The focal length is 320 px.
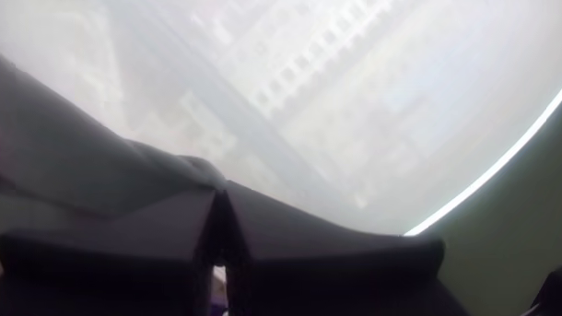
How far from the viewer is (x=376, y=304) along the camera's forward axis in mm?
42

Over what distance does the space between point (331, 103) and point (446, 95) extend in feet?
0.854

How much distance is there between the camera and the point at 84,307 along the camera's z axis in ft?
0.111

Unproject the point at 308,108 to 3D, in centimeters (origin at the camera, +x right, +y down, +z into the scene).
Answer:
(5.8, -10.2, 65.5)

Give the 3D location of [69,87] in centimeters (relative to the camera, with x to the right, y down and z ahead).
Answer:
(-53.1, -16.4, 65.7)

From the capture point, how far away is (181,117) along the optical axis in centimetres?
68.8

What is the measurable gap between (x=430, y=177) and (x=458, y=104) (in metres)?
0.179

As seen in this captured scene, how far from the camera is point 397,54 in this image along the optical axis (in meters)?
0.588

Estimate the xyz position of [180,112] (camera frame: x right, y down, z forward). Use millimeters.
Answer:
(-226, -100, 682)

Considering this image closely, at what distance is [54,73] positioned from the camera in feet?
2.098

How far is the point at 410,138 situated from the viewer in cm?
66.0

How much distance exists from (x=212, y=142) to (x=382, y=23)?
451 millimetres

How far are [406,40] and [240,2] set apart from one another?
1.132 feet

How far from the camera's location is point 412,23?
55.7cm

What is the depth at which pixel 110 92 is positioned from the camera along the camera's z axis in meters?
0.666

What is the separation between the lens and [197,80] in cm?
64.8

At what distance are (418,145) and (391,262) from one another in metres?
0.689

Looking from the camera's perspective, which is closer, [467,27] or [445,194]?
[467,27]

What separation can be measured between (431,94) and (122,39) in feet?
2.281

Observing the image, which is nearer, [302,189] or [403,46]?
[403,46]
